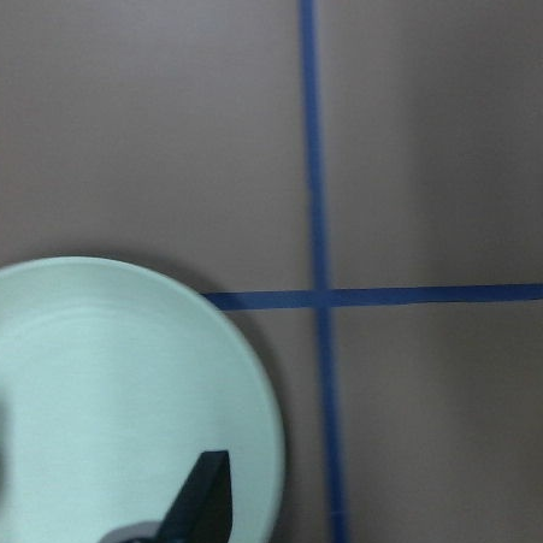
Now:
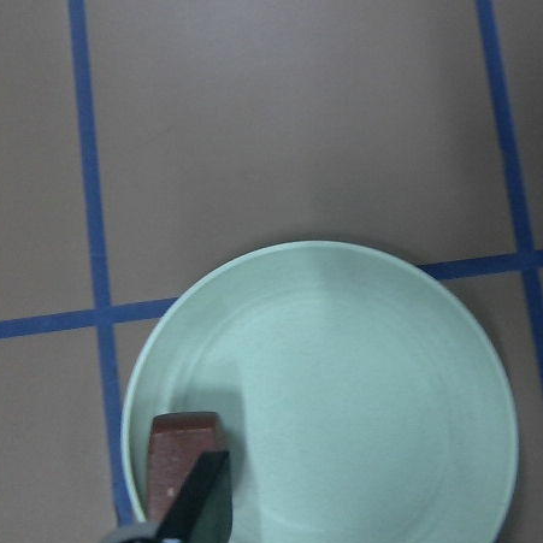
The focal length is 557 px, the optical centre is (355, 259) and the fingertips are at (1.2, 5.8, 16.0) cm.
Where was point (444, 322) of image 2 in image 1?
[223, 350]
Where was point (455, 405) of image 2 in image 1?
[229, 435]
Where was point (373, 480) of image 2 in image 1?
[139, 506]
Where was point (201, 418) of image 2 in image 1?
out of view
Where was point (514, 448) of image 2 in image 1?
[277, 485]
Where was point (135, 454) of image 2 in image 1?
out of view
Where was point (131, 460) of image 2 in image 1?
out of view
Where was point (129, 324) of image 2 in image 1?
out of view
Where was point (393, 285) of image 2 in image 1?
[175, 310]
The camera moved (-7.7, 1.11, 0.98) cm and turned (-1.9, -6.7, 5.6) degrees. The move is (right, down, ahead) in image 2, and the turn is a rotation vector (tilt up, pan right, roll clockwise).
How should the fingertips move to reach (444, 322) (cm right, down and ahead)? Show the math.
In image 1: (223, 350)
Lens distortion: small
Corrected for the turn = (223, 350) rotated by (1.9, 6.7, -5.6) degrees = (299, 339)
Parallax in x = 299 − 444 = -145 px
Pixels from centre = 299 − 355 = -56 px
Depth = (focal length × move right − pixels from centre × move ahead) ÷ parallax = (557 × (-7.7) − (-56) × 0.98) ÷ (-145) = (-4288.9 − (-54.88)) ÷ (-145) = -4234.02 ÷ (-145) = 29.2 cm
Right of the camera = (x − centre x) × depth ÷ focal length = (444 − 355) × 29.2 ÷ 557 = 4.7 cm
Down from the camera = (y − centre y) × depth ÷ focal length = (322 − 259) × 29.2 ÷ 557 = 3.3 cm
From the fingertips = (right, down, depth) − fingertips = (4.7, 3.3, 29.2) − (1.2, 5.8, 16.0) = (3.5, -2.5, 13.2) cm
Between the fingers? no
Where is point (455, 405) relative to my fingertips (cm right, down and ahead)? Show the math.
In image 1: (229, 435)
Lens distortion: small
Corrected for the turn = (229, 435) rotated by (1.9, 6.7, -5.6) degrees = (313, 420)
Parallax in x = 313 − 455 = -142 px
Pixels from centre = 313 − 355 = -42 px
Depth = (focal length × move right − pixels from centre × move ahead) ÷ parallax = (557 × (-7.7) − (-42) × 0.98) ÷ (-142) = (-4288.9 − (-41.16)) ÷ (-142) = -4247.74 ÷ (-142) = 29.9 cm
Right of the camera = (x − centre x) × depth ÷ focal length = (455 − 355) × 29.9 ÷ 557 = 5.4 cm
Down from the camera = (y − centre y) × depth ÷ focal length = (405 − 259) × 29.9 ÷ 557 = 7.8 cm
From the fingertips = (right, down, depth) − fingertips = (5.4, 7.8, 29.9) − (1.2, 5.8, 16.0) = (4.2, 2.0, 13.9) cm
Between the fingers? no
